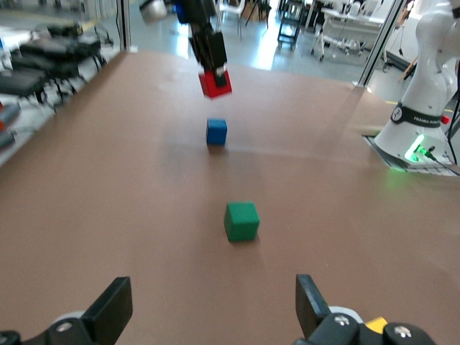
Question: Would the blue cube at pixel x=216, y=131 make it through a 3 cm-wide passage? Return a boolean.
Answer: false

Question: Work out how far the red block at pixel x=217, y=91 is from the camera's viewpoint. (Unit: cm) Number only.
Answer: 58.3

